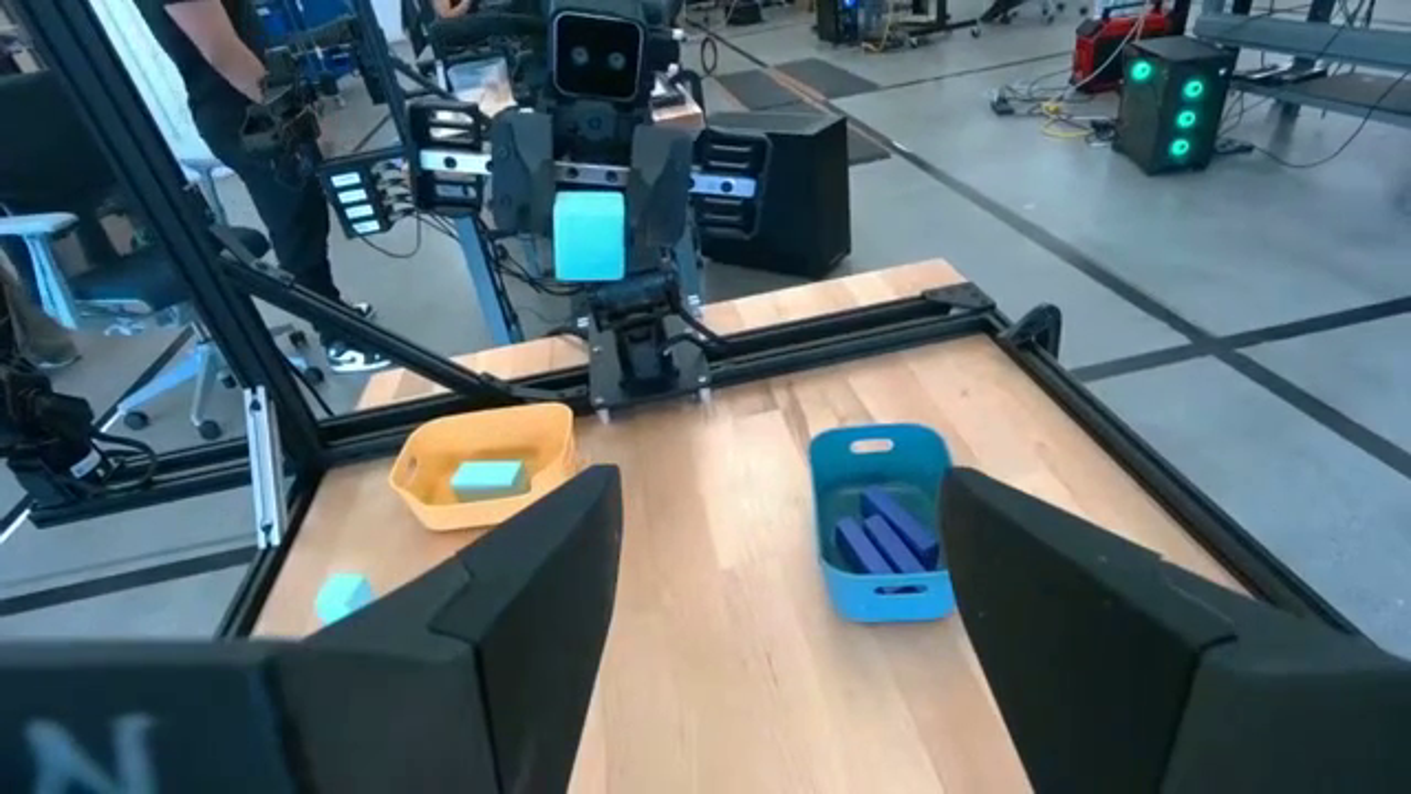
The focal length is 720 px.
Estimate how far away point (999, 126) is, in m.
4.044
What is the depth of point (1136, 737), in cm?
6.6
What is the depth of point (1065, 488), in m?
0.566
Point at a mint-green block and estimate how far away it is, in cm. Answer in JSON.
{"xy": [589, 210], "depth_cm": 31.3}
